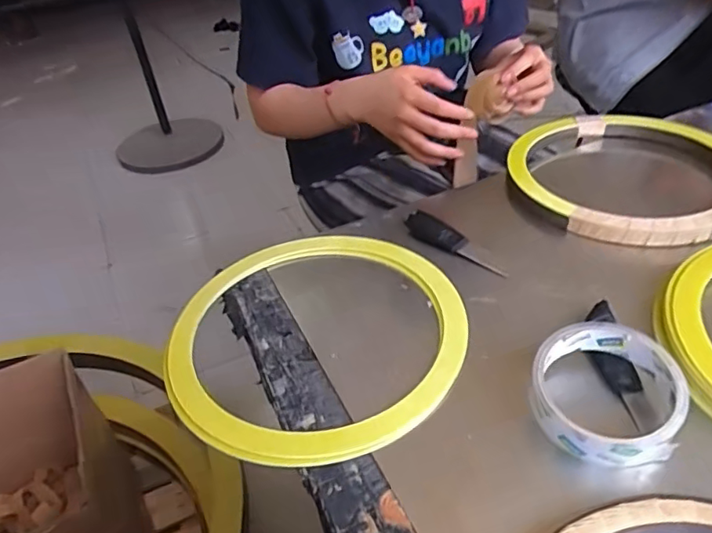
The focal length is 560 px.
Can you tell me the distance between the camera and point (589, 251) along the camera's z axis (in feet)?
1.603

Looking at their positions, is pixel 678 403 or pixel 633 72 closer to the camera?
pixel 678 403

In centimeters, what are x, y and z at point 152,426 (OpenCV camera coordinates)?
(-37.7, 29.7, 103.9)

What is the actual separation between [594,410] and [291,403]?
20.4cm

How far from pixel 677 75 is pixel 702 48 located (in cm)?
5.7

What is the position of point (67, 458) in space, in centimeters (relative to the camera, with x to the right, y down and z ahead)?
(-46.8, 31.2, 90.8)

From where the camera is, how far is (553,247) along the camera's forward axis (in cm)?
50.7

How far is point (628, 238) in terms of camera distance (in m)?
0.479

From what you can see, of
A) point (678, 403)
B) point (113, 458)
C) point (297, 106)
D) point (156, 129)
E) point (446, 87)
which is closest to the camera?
point (678, 403)

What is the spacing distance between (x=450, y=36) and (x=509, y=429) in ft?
2.086

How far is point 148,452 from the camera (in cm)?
104.1

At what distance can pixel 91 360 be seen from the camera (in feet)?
3.696

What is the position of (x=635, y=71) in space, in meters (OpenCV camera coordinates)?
(0.517, -0.360, 1.036)

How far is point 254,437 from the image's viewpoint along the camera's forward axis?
359mm

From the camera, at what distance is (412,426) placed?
361 millimetres

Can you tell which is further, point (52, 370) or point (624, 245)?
point (52, 370)

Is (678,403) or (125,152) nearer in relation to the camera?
(678,403)

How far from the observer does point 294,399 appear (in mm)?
388

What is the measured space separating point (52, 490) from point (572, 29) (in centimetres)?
128.4

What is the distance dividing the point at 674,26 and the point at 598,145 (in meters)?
0.549

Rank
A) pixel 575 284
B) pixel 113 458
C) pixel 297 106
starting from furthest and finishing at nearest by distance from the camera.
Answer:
pixel 113 458 → pixel 297 106 → pixel 575 284

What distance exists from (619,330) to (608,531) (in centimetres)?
12.9

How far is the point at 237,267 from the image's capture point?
49.2 centimetres
